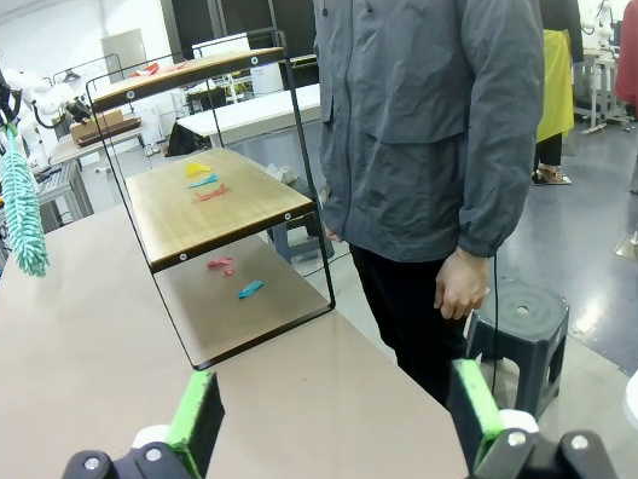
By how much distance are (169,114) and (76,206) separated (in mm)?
3508

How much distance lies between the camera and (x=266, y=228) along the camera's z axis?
1.636 ft

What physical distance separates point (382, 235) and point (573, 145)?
322.7cm

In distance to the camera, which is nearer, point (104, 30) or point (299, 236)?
point (299, 236)

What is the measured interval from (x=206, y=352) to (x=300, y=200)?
0.235 m

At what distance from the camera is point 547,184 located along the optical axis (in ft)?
8.506

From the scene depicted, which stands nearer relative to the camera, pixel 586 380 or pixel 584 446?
pixel 584 446

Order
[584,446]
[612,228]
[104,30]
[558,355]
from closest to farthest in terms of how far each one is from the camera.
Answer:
[584,446] → [558,355] → [612,228] → [104,30]

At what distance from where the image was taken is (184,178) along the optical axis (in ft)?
2.256

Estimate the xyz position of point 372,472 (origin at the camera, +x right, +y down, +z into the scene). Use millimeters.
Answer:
(50, 214, 360)

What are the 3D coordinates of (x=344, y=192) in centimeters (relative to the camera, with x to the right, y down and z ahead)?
(4.7, -8.4, 78.6)

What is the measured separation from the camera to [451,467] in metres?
0.347

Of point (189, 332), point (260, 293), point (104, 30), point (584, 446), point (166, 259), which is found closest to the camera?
point (584, 446)

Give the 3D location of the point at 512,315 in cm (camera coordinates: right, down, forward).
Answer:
(54.6, 21.0, 112.9)

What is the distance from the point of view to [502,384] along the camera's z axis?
4.301 feet

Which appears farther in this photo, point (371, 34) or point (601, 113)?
point (601, 113)

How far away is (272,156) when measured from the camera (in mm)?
3364

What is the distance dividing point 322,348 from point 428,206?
0.287 m

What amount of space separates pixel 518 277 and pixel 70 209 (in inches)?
97.41

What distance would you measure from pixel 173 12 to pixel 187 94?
1763 mm

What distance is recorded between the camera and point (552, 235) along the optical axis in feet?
6.812

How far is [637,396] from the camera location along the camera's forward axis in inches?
13.93

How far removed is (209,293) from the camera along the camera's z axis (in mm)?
676
